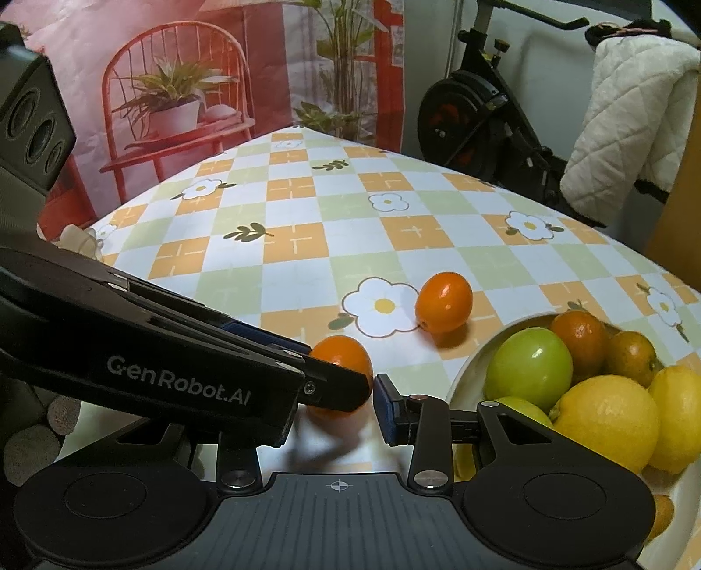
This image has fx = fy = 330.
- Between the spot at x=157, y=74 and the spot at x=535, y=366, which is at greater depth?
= spot at x=157, y=74
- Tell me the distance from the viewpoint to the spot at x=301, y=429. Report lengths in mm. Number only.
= 167
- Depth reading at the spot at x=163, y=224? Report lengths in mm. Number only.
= 323
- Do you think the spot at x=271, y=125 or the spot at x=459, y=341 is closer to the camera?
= spot at x=459, y=341
